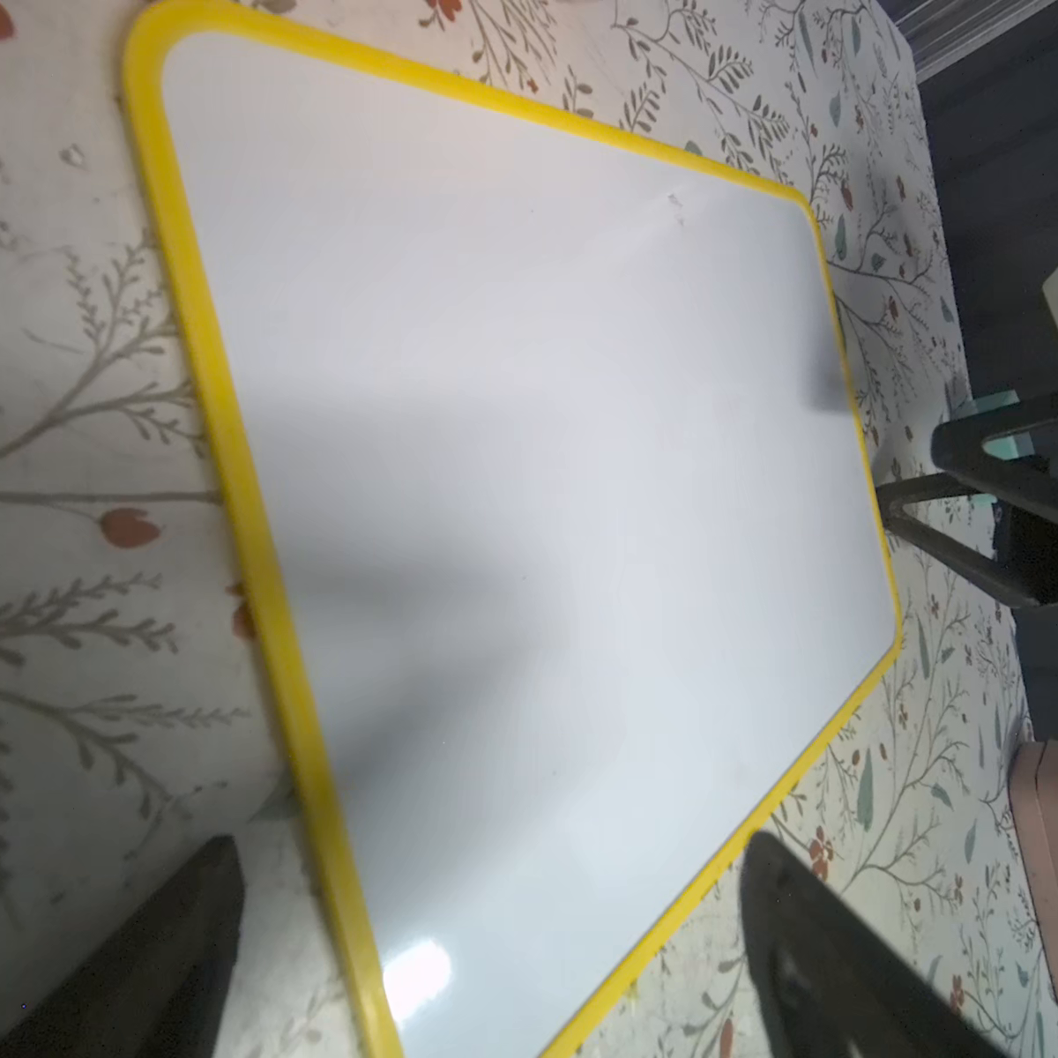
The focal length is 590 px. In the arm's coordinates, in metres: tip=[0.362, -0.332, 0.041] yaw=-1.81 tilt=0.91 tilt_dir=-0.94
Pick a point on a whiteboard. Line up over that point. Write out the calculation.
Whiteboard: at (512, 339)
Where the gripper would land: (394, 825)
Error right in the picture ≈ 0.029 m
Error up in the picture ≈ 0.104 m
Picture right, in the arm's axes = (cos(yaw), sin(yaw)) = (cos(-1.81), sin(-1.81)) = (-0.237, -0.972)
Picture up, in the arm's axes = (-sin(yaw), cos(yaw)) = (0.972, -0.237)
Move = error right × picture right + error up × picture up = 0.029 × (-0.237, -0.972) + 0.104 × (0.972, -0.237) = (0.094, -0.053) m
New position = tip + move = (0.362, -0.332) + (0.094, -0.053) = (0.456, -0.385) m
Length of the move = √(0.094² + (-0.053)²) = 0.108 m
Lined up before moving (within 0.02 m)? 0.108 ≥ 0.02, so no
